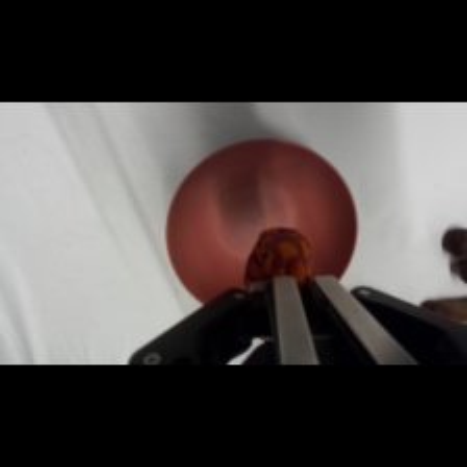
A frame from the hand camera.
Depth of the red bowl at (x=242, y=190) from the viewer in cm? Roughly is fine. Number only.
27
